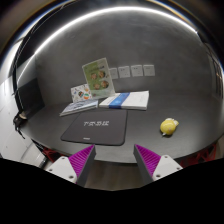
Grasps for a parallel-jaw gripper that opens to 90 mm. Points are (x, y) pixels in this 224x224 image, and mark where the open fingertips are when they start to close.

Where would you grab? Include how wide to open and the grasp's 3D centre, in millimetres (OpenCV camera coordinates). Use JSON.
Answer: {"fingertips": [[161, 123], [177, 131]], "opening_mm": 83, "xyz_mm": [222, 60, 283]}

